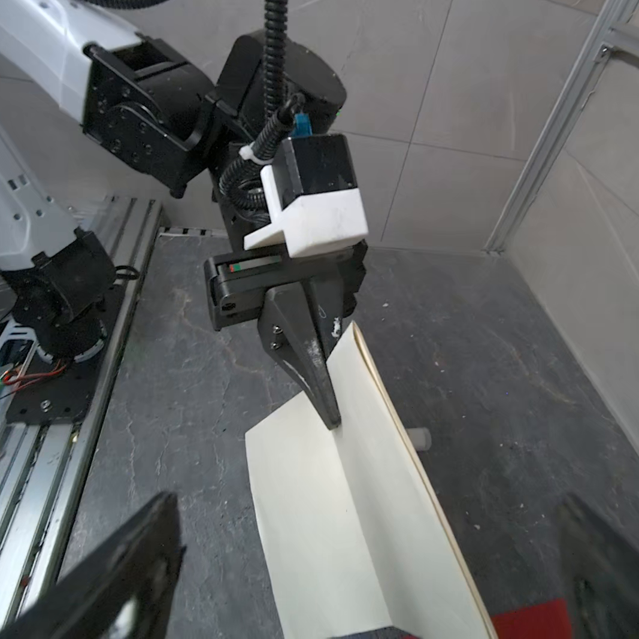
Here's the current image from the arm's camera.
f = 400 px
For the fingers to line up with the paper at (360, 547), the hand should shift 0.1 inches left.
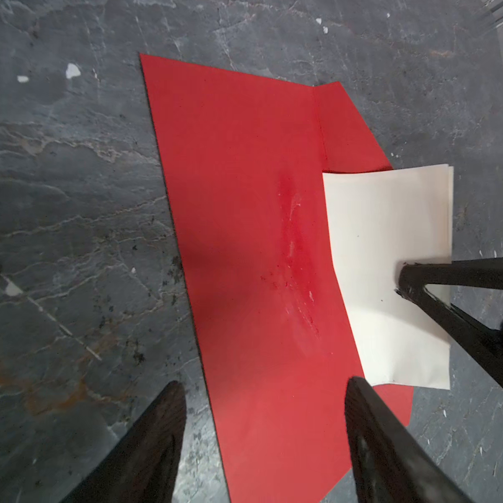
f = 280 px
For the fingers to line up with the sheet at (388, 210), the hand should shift 3.1 inches right.
